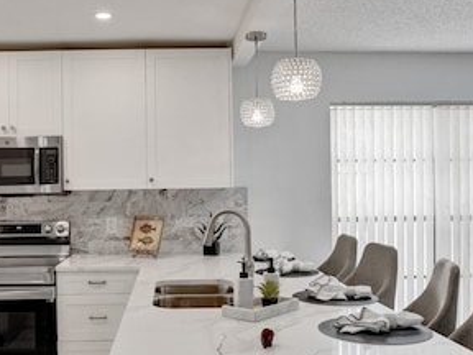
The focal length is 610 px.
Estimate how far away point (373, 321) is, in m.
2.084
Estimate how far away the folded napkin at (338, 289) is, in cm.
266.3
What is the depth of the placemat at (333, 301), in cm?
261.1
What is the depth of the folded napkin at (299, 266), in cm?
338.4
